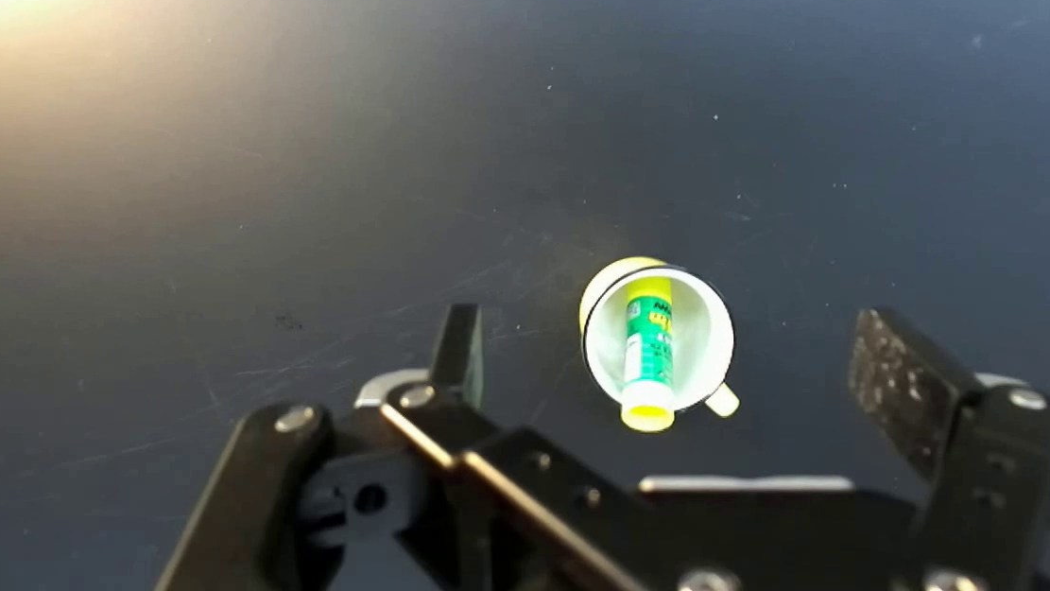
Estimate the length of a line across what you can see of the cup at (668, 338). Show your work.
True size ≈ 9.4 cm
Opposite edges: (584, 356), (732, 326)
Size in pixels = √((732 − 584)² + (356 − 326)²) = 151 px
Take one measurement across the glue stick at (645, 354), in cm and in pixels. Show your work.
True size ≈ 2.8 cm
Opposite edges: (625, 354), (671, 354)
Size in pixels = 671 − 625 = 46 px
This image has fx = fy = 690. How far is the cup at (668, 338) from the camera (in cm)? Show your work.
Distance = focal length × true size / size in pixels = 690 × 9.4 / 151 = 43.0 cm
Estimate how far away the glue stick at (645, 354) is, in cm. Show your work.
Distance = focal length × true size / size in pixels = 690 × 2.8 / 46 = 42.0 cm
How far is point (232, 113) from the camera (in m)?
0.488
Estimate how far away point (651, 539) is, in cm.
7.6
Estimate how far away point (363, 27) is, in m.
0.484
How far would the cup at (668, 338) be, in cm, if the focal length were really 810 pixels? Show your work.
Distance = focal length × true size / size in pixels = 810 × 9.4 / 151 = 50.4 cm
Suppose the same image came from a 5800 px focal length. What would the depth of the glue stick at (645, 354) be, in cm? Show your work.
Distance = focal length × true size / size in pixels = 5800 × 2.8 / 46 = 353.0 cm
